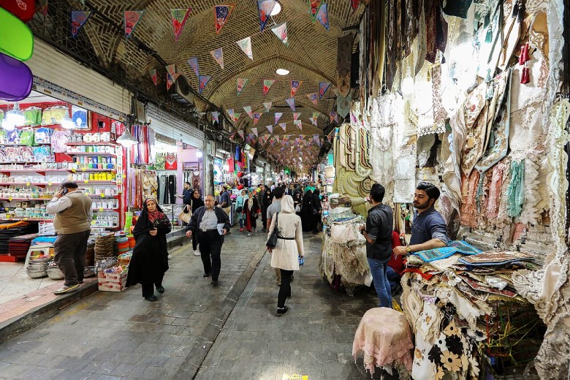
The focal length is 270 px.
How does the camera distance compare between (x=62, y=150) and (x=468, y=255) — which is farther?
(x=62, y=150)

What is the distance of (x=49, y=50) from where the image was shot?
486 centimetres

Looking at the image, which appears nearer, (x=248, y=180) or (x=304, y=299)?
(x=304, y=299)

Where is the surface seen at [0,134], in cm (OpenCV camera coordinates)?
(-733, -144, 692)

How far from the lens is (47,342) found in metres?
3.02

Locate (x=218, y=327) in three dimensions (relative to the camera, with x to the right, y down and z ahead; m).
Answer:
(-0.82, 1.70, 3.31)

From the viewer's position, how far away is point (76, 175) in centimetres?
693

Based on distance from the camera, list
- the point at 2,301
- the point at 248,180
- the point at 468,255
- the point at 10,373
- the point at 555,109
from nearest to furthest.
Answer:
the point at 555,109 → the point at 468,255 → the point at 10,373 → the point at 2,301 → the point at 248,180

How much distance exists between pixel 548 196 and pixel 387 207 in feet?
4.96

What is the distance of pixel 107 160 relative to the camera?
701 centimetres

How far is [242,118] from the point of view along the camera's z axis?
1566 cm

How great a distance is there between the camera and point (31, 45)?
3439 mm

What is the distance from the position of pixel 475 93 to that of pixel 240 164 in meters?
15.5

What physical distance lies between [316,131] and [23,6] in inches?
720

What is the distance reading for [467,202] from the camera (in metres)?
2.82

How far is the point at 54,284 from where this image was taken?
4.45 metres

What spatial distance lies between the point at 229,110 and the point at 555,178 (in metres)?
12.0

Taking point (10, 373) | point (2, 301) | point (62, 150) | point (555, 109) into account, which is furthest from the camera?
point (62, 150)

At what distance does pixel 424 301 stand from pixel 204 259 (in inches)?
160

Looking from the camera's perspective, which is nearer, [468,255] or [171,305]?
[468,255]

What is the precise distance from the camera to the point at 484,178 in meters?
2.57

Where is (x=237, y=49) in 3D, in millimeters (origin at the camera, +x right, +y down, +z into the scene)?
(-1608, -4799, 9164)

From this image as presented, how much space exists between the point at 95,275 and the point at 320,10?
665cm
